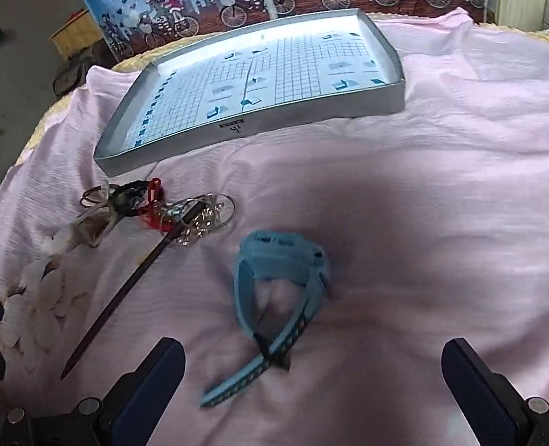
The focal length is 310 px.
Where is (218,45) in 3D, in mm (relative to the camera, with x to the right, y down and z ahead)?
(-96, -281, 422)

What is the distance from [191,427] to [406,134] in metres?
0.265

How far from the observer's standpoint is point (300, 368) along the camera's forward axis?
147 mm

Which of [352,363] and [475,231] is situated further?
[475,231]

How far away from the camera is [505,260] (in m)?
0.144

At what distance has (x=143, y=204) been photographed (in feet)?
0.830

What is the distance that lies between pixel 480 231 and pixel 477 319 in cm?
6.0

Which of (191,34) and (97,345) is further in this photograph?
(191,34)

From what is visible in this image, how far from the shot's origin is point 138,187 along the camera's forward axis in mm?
274

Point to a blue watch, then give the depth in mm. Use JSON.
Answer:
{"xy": [279, 290], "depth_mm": 176}

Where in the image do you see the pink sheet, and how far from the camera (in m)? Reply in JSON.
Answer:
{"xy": [493, 216], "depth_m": 0.164}

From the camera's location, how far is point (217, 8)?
898mm

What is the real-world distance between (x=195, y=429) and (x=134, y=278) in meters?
0.108

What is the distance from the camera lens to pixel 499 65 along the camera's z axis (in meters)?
0.256

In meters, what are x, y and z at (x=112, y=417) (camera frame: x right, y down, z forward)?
(-0.044, 0.047, 0.058)

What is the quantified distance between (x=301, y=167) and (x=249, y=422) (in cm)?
18.3

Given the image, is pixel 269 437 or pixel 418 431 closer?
pixel 418 431

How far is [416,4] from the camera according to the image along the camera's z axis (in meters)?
0.756

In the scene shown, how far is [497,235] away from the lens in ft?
0.511
